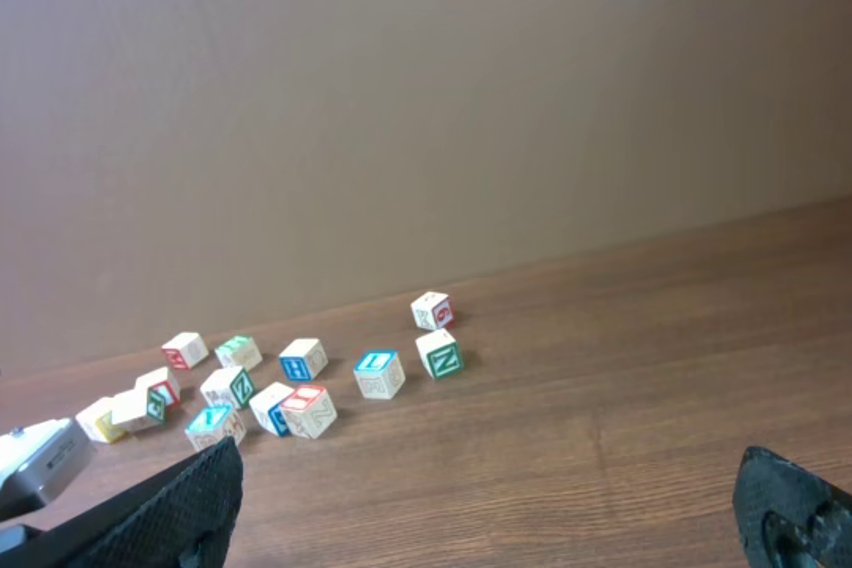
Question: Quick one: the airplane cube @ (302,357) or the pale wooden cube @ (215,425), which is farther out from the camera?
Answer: Of the pair the pale wooden cube @ (215,425) and the airplane cube @ (302,357), the one farther out is the airplane cube.

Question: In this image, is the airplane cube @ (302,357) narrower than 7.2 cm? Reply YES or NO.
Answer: YES

